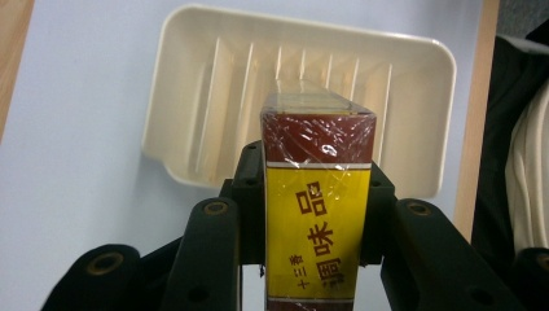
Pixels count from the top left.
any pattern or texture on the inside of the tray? Yes, it has a row of parallel raised ridges across its floor.
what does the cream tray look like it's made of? Molded plastic
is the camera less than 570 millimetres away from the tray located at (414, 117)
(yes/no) yes
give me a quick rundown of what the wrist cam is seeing A black gripper is holding a shiny-wrapped yellow and brownish-red box with Chinese characters on it. Behind the box is a cream-colored ridged tray on a pale surface with wood-toned edges. Some dark and off-white material is partly visible at the right edge.
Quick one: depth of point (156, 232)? 305 millimetres
